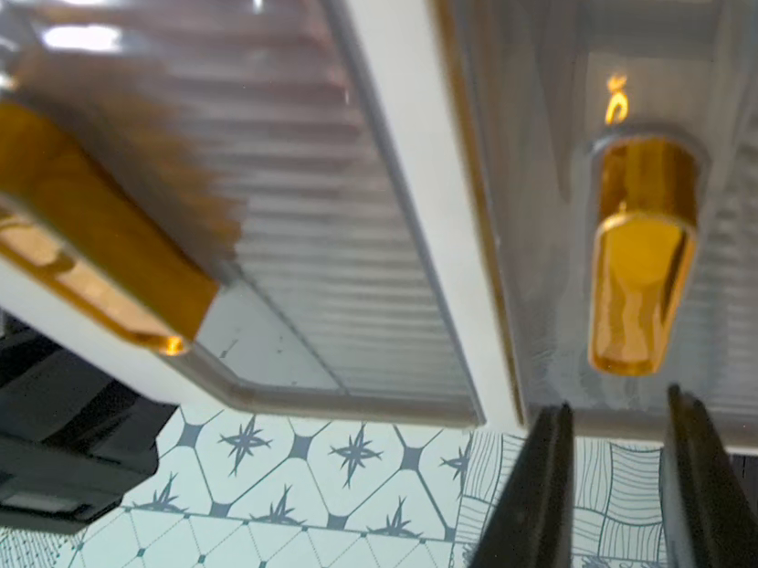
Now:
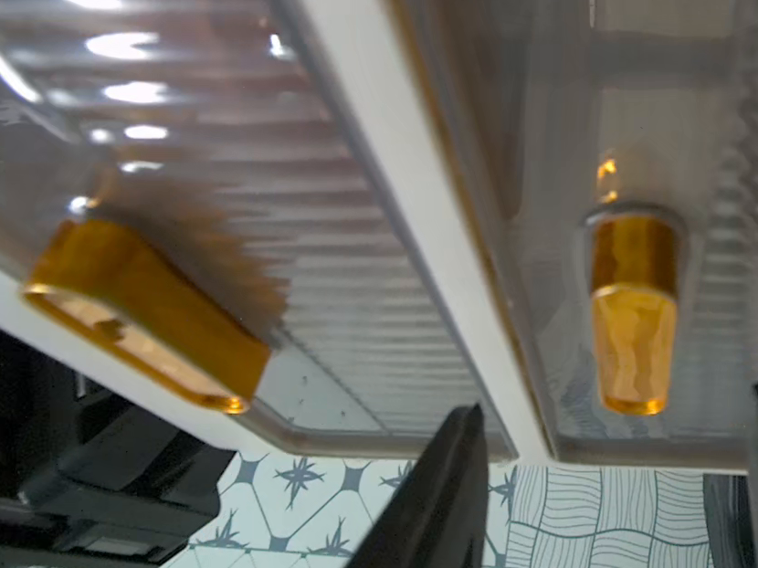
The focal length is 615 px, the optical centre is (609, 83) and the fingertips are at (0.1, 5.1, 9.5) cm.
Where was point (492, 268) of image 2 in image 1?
[482, 196]
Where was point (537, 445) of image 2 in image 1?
[507, 410]
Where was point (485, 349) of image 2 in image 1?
[463, 294]
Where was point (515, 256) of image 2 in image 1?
[505, 193]
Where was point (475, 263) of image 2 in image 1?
[464, 187]
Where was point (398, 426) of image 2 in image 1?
[357, 384]
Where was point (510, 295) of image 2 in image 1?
[498, 232]
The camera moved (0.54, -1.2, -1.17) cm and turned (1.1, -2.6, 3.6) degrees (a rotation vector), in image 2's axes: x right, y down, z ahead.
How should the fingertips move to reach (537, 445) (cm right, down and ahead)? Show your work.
Match in image 1: (507, 410)
Lens distortion: small, but non-square pixels can throw off triangulation
Depth ≈ 14.8 cm
Right of the camera ≈ -1.7 cm
Down from the camera ≈ 8.1 cm
From the fingertips = (right, down, depth) - fingertips = (-1.7, 8.1, 14.8) - (0.1, 5.1, 9.5) = (-1.8, 3.0, 5.3) cm
Between the fingers? no
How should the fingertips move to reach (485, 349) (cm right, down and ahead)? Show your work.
Match in image 1: (463, 294)
Lens distortion: small, but non-square pixels can throw off triangulation
Depth ≈ 10.5 cm
Right of the camera ≈ -2.1 cm
Down from the camera ≈ 4.2 cm
From the fingertips = (right, down, depth) - fingertips = (-2.1, 4.2, 10.5) - (0.1, 5.1, 9.5) = (-2.2, -0.9, 1.0) cm
Between the fingers? maybe
